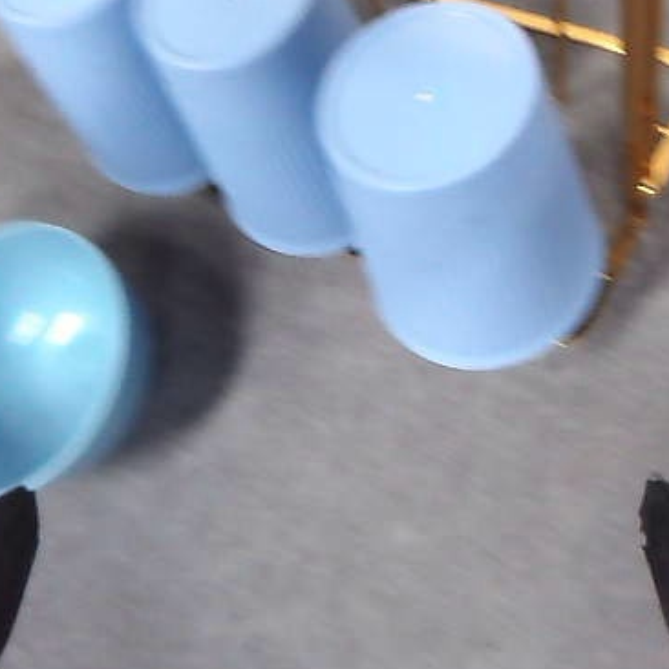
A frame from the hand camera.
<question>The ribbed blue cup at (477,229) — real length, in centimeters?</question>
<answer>11.6</answer>
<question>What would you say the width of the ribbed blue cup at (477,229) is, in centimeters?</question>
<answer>6.1</answer>
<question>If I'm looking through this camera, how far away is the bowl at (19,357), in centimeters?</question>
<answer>39.4</answer>
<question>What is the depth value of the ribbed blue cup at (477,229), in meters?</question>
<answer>0.214</answer>
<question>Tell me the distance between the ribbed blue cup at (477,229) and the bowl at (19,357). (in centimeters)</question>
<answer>26.5</answer>
